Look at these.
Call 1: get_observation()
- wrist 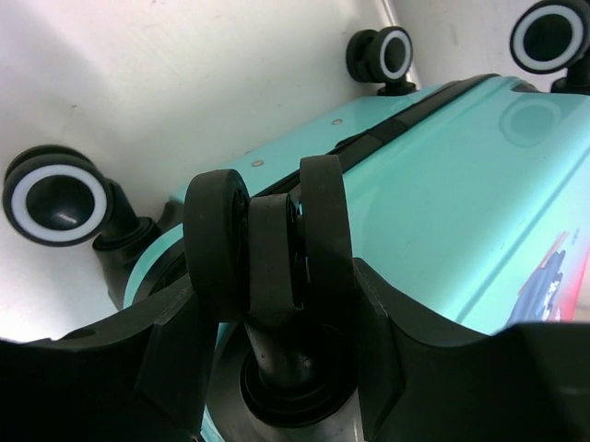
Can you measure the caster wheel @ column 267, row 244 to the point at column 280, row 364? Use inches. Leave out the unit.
1.7
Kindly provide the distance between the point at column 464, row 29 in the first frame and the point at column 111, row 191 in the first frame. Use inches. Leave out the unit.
18.2
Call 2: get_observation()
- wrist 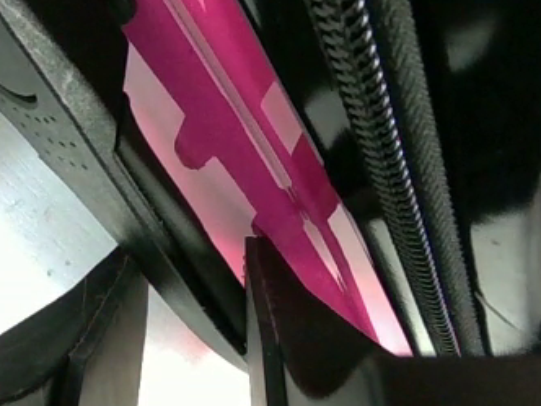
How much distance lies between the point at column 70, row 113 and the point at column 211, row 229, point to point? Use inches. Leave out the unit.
1.8
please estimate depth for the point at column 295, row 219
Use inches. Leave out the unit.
5.1
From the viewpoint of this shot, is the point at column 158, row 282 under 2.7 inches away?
Nope.
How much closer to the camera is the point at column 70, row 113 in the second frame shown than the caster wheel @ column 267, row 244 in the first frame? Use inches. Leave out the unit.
1.0
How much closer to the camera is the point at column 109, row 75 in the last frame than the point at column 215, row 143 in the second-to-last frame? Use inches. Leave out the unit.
8.1
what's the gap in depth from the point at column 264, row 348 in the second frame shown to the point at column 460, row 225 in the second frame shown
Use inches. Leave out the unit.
1.4
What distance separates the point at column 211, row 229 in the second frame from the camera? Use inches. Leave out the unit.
5.1
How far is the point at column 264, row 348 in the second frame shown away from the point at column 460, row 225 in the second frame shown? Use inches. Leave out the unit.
2.1
